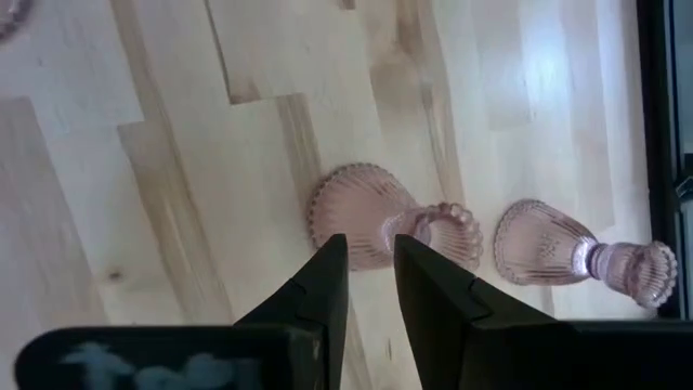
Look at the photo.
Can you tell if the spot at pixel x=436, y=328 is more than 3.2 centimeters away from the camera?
Yes
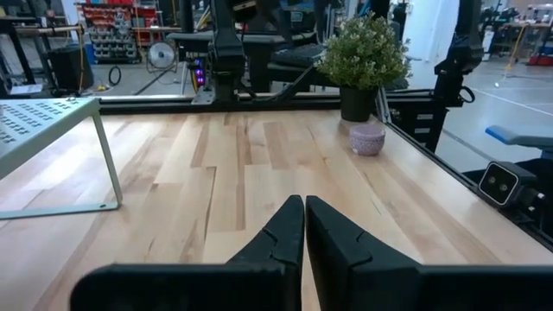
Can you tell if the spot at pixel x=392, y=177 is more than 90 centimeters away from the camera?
No
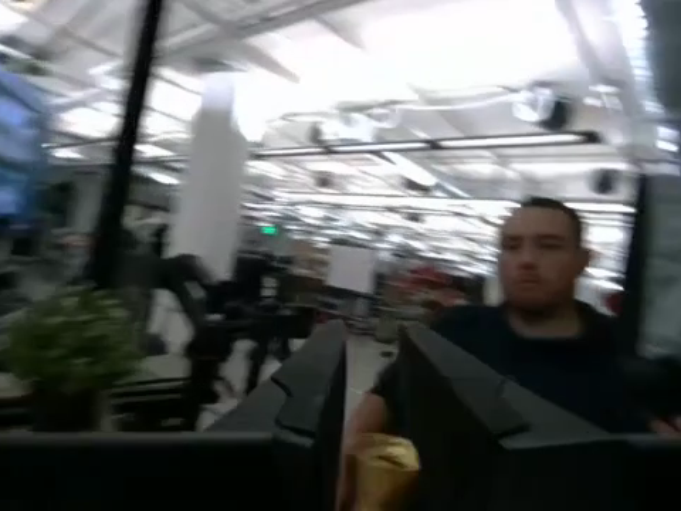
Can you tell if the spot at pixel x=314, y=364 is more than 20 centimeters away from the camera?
No
